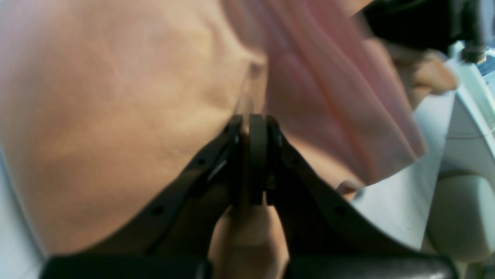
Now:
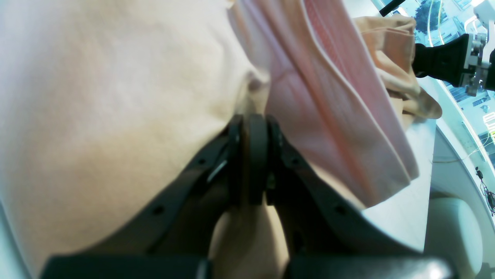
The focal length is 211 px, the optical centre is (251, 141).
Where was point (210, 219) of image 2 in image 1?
on the gripper
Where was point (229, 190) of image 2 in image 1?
on the gripper
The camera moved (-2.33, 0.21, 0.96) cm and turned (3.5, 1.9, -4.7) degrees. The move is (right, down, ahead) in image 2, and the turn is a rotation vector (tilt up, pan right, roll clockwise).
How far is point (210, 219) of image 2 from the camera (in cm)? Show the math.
Match in image 1: it moves with the camera, so can't triangulate
Estimated depth ≈ 8.9 cm
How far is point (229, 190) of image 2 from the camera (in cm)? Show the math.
Match in image 1: it moves with the camera, so can't triangulate
Estimated depth ≈ 9.6 cm
